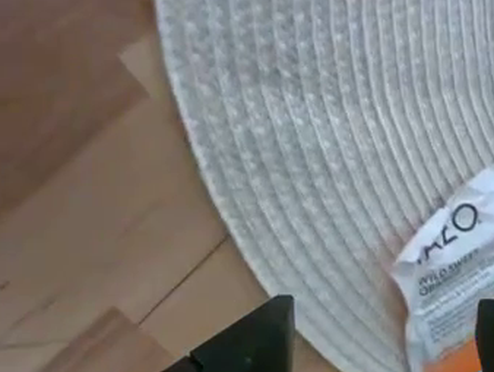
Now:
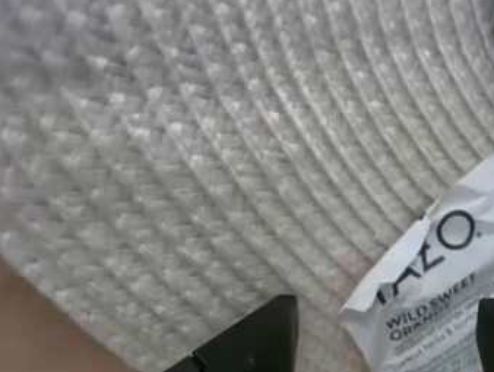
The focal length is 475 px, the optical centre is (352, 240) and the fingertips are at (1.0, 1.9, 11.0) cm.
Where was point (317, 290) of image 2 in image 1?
[381, 250]
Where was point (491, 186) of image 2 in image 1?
[488, 189]
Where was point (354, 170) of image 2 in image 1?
[414, 167]
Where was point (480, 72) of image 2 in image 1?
[492, 114]
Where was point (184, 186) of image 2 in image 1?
[316, 160]
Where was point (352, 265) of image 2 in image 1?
[404, 234]
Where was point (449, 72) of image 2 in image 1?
[474, 111]
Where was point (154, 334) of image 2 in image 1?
[278, 263]
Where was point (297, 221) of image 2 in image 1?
[376, 197]
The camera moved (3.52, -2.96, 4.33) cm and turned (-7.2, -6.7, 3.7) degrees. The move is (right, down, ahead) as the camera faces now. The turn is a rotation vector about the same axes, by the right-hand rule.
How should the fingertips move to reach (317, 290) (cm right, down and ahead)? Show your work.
Match in image 1: (381, 250)
Lens distortion: small
Corrected for the turn = (381, 250) rotated by (7.2, 6.7, -3.7) degrees = (436, 186)
Shift in x = 436 - 317 = 119 px
Pixels from centre = 436 - 352 = 84 px
Depth = (focal length × move right - pixels from centre × move ahead) / shift = (475 × 3.52 - 84 × 4.33) / 119 = (1672 - 363.72) / 119 = 1308.28 / 119 = 11.0 cm
Right of the camera = (x - centre x) × depth / focal length = (317 - 352) × 11.0 / 475 = -0.8 cm
Down from the camera = (y - centre y) × depth / focal length = (290 - 240) × 11.0 / 475 = 1.2 cm
Offset = (right, down, depth) - fingertips = (-0.8, 1.2, 11.0) - (1.0, 1.9, 11.0) = (-1.8, -0.7, 0.0) cm
Would closing now pinch that exact spot? yes
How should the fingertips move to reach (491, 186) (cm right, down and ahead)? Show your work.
Match in image 1: (488, 189)
Lens distortion: small
Corrected for the turn = (488, 189) rotated by (7.2, 6.7, -3.7) degrees = (549, 113)
Shift in y = 113 - 186 = -73 px
Pixels from centre = 113 - 240 = -127 px
Depth = (focal length × move down - pixels from centre × move ahead) / shift = (475 × (-2.96) - (-127) × 4.33) / (-73) = (-1406 - (-549.91)) / (-73) = -856.09 / (-73) = 11.7 cm
Right of the camera = (x - centre x) × depth / focal length = (491 - 352) × 11.7 / 475 = 3.4 cm
Down from the camera = (y - centre y) × depth / focal length = (186 - 240) × 11.7 / 475 = -1.3 cm
Offset = (right, down, depth) - fingertips = (3.4, -1.3, 11.7) - (1.0, 1.9, 11.0) = (2.4, -3.2, 0.7) cm
Would closing now pinch that exact spot? no
